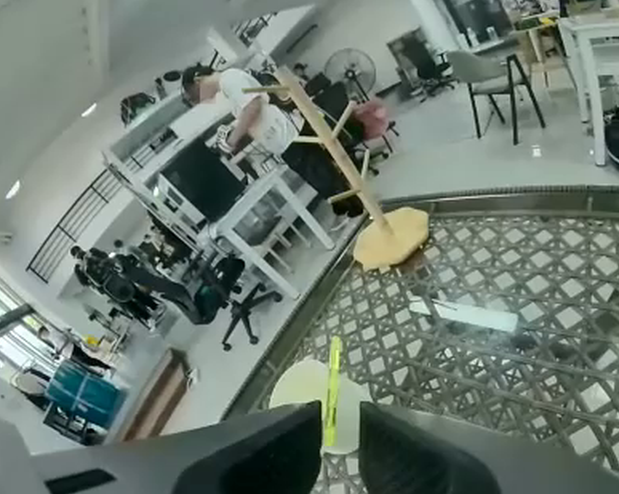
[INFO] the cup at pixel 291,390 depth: 23 centimeters
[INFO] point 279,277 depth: 171 centimeters
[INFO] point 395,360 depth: 28 centimeters
